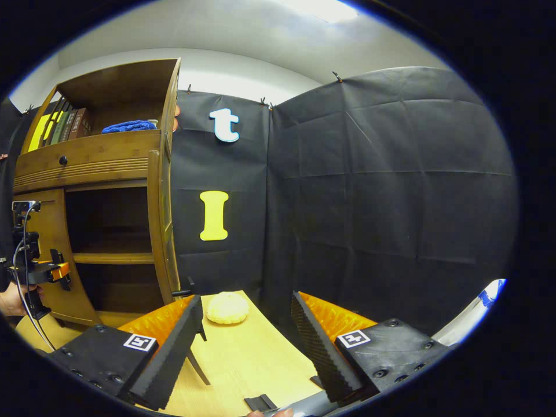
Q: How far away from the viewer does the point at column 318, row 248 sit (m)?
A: approximately 0.881 m
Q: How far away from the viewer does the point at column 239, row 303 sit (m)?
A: approximately 0.616 m
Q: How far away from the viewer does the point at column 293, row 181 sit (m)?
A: approximately 1.045 m
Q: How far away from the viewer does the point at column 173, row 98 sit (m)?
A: approximately 0.465 m
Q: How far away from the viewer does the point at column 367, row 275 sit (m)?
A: approximately 0.664 m
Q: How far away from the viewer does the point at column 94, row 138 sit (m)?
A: approximately 0.259 m
